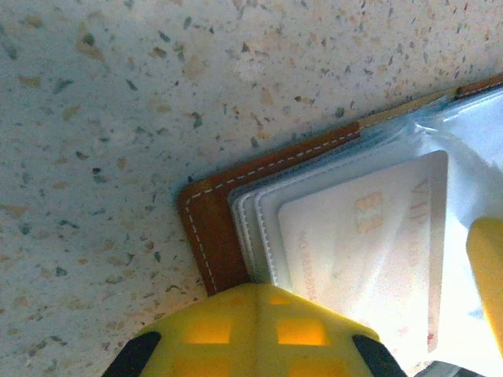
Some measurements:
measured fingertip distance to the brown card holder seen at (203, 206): 3.7 cm
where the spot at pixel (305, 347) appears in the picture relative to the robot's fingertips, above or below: below
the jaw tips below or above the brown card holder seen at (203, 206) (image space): below
